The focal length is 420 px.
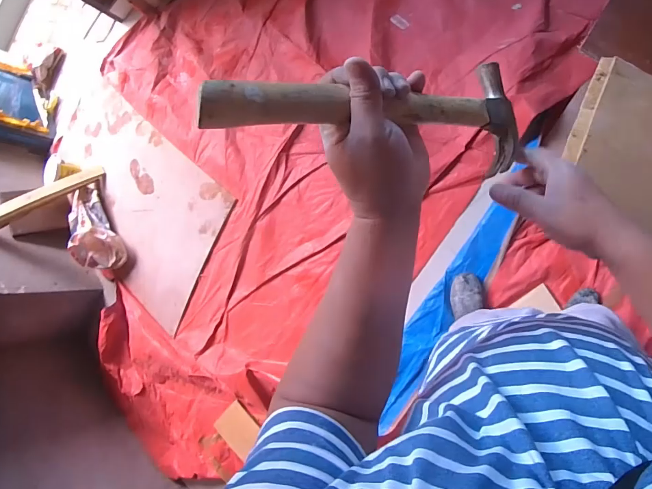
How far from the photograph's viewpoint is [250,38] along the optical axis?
5.557ft

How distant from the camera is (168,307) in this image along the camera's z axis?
1.867 m

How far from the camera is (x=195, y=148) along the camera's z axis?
181.2 cm

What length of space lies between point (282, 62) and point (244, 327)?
3.498 feet

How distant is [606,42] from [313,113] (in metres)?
0.464

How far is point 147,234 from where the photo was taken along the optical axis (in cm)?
190.9

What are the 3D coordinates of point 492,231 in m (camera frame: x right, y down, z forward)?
(0.531, -0.040, 1.270)

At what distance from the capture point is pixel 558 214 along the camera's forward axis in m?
0.318

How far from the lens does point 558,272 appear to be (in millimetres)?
1205

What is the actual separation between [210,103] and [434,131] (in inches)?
50.07

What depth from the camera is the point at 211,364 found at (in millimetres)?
1682

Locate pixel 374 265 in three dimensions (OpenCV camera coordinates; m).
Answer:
(0.040, 0.017, 0.341)

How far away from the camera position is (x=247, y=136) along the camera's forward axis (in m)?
1.668

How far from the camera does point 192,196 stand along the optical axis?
5.925 feet

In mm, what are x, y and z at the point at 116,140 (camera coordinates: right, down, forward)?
(-1175, -521, 2034)
